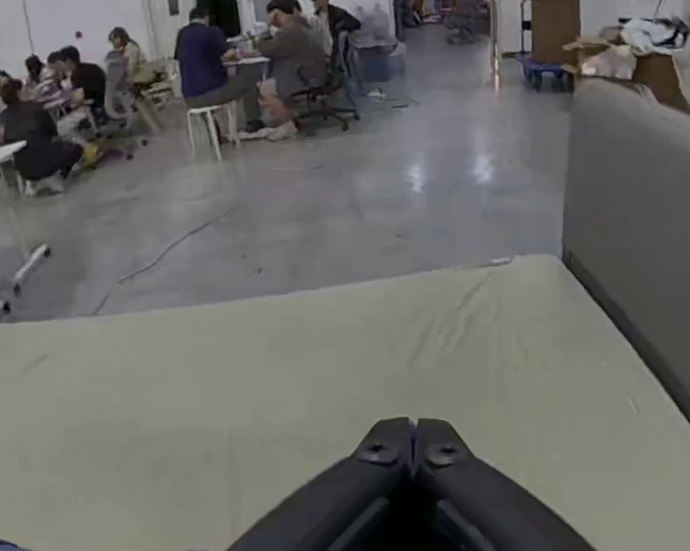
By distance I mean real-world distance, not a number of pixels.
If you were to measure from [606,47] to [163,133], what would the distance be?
187.84 inches

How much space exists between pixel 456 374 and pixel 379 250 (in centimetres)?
143.4

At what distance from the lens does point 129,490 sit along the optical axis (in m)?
0.797

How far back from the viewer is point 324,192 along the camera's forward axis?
3.014 metres

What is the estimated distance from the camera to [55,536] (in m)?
0.705

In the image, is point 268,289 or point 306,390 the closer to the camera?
point 306,390

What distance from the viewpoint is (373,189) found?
2958mm

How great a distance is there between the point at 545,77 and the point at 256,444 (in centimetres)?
551.1

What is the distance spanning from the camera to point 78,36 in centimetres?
557.9

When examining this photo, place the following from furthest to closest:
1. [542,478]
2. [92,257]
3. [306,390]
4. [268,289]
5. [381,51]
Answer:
[381,51] → [92,257] → [268,289] → [306,390] → [542,478]

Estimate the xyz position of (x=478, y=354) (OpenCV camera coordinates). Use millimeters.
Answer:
(286, 176, 980)

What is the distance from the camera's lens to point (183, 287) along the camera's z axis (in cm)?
226.4

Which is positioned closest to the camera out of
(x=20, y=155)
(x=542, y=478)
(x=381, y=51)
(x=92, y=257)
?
(x=542, y=478)

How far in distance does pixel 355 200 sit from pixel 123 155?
2877mm

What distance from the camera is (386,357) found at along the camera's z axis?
3.331ft

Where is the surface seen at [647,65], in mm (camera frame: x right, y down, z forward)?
(2791, -1928, 3390)

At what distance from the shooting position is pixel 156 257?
2.547 meters

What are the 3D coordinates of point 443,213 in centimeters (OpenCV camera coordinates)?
(55.9, -35.1, 258.5)

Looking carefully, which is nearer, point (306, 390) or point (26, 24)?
point (306, 390)

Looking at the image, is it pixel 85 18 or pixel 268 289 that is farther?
pixel 85 18

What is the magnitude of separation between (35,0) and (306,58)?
5.059 metres

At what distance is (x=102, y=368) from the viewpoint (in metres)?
1.094

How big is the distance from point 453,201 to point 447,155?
0.806 meters
